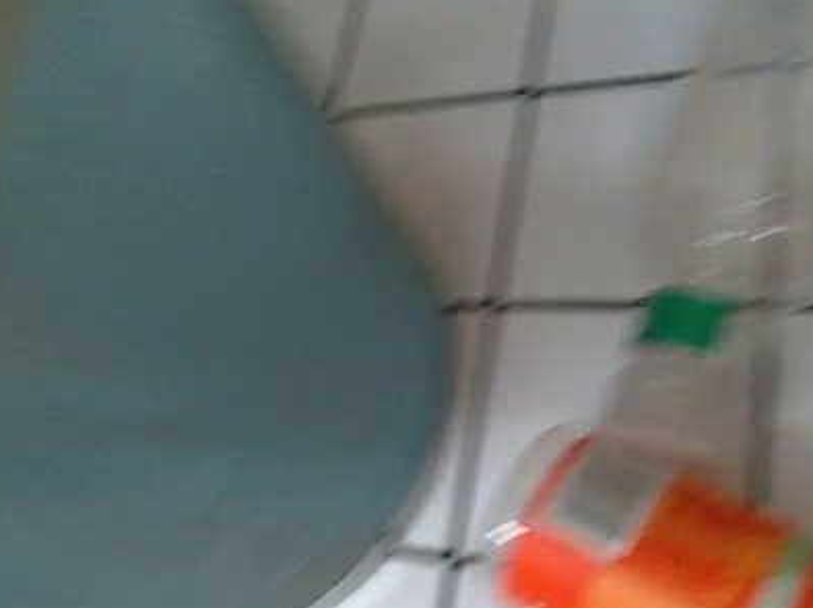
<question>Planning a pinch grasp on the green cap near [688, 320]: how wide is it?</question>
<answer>0.017 m</answer>
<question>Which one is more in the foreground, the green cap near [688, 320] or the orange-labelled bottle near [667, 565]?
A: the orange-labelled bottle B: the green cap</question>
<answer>A</answer>
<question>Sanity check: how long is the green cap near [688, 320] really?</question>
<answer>0.024 m</answer>
